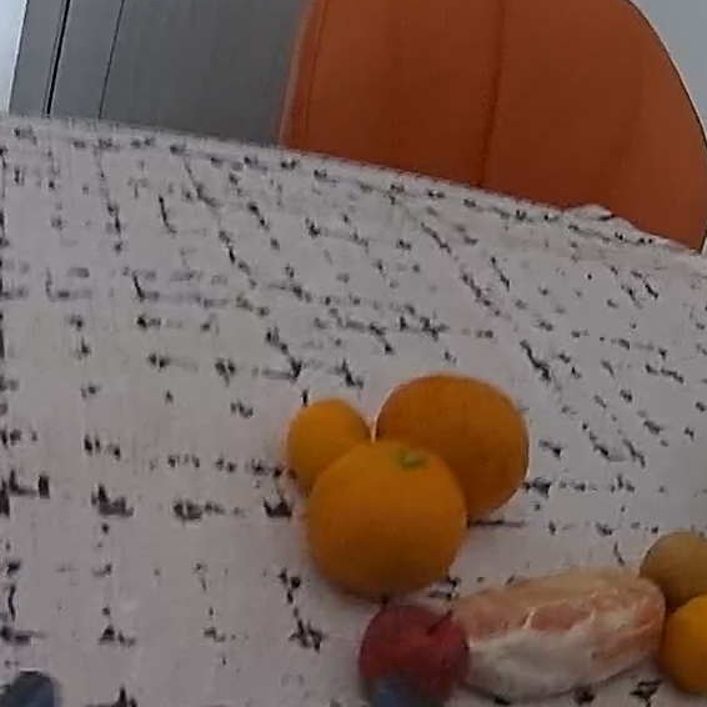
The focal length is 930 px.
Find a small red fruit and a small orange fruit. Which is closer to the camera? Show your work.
Small red fruit: at (420, 643), depth ≈ 18.7 cm
Small orange fruit: at (386, 514), depth ≈ 20.7 cm
Compare the depths: 18.7 < 20.7
Closer: small red fruit
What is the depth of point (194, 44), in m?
1.553
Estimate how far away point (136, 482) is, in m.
0.232
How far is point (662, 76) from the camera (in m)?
0.776
